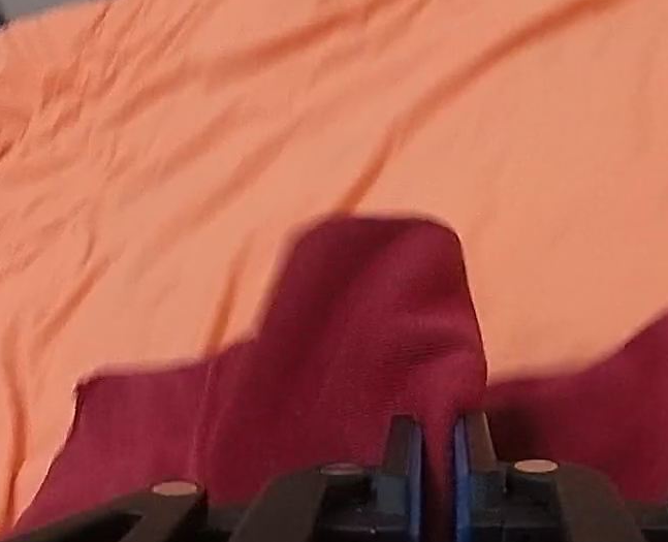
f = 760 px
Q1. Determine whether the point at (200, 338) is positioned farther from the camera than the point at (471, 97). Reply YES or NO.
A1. NO.

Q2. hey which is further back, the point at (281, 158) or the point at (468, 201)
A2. The point at (281, 158).

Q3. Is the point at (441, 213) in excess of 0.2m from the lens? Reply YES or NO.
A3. YES.

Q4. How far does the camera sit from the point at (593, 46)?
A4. 0.503m.

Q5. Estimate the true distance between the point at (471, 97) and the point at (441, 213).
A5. 0.140m.

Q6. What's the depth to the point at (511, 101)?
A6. 0.490m.

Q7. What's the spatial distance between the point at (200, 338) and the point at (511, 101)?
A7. 0.251m.

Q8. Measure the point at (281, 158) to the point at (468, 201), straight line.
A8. 0.214m.

